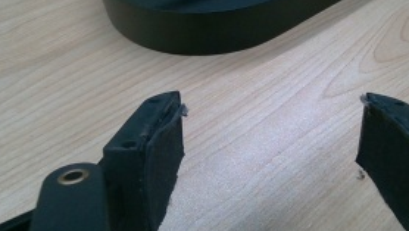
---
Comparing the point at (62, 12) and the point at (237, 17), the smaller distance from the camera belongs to the point at (237, 17).
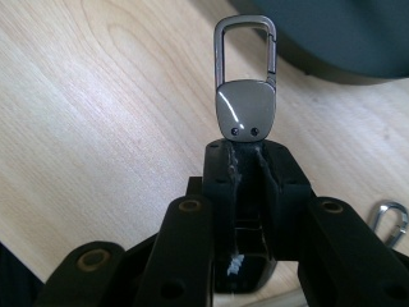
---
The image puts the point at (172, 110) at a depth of 16.0 centimeters.
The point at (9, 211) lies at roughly 17.2 centimeters from the camera.
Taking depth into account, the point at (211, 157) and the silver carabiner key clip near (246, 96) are 2.3 centimeters apart.
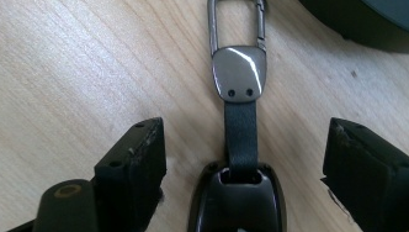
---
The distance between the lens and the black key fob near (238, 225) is 8.9 centimeters.
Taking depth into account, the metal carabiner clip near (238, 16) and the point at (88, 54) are 6.1 centimeters apart.
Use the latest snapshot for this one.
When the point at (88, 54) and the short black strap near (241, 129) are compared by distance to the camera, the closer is the short black strap near (241, 129).
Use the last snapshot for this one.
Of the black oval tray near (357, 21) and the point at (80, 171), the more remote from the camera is the point at (80, 171).
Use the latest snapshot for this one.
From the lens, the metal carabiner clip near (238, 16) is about 10.5 centimeters away.
